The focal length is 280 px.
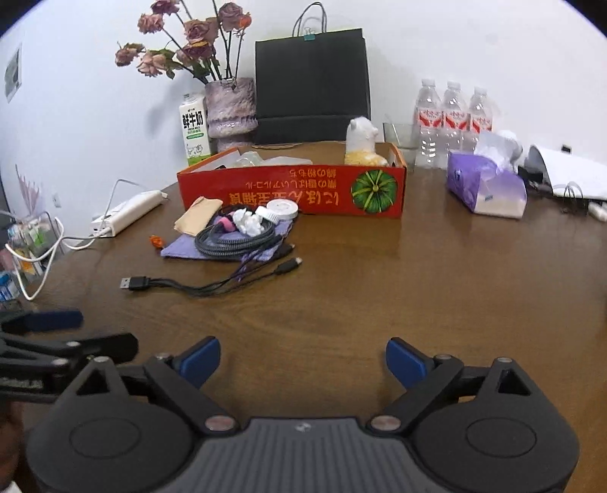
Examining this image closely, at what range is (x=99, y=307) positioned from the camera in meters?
0.234

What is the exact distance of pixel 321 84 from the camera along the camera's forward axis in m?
0.490

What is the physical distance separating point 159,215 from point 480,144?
0.575 m

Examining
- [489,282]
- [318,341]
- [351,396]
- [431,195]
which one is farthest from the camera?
[431,195]

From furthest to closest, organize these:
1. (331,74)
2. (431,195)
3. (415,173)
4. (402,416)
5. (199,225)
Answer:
1. (415,173)
2. (331,74)
3. (431,195)
4. (199,225)
5. (402,416)

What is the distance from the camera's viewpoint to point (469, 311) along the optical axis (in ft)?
0.645

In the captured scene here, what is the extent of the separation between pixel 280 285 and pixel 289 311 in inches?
1.36

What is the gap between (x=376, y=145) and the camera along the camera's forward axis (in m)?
0.496

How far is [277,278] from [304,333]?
7.4 cm

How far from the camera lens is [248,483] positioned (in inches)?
1.48

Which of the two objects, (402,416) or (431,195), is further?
(431,195)

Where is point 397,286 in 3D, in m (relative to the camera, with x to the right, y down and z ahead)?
(0.079, 0.011, 0.231)

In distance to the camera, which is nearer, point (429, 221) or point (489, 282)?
point (489, 282)

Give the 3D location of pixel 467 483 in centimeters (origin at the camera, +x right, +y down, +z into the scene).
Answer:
(2.9, 3.7, 3.3)

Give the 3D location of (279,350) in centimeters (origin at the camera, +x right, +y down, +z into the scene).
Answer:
(-1.6, 5.1, 18.4)

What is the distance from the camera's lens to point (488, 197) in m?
0.334

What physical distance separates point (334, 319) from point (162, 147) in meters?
0.876

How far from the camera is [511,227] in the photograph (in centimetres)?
31.8

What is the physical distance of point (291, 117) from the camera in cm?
54.8

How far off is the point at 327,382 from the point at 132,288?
21.1cm

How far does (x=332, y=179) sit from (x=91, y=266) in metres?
0.346

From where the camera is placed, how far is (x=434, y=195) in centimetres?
41.8
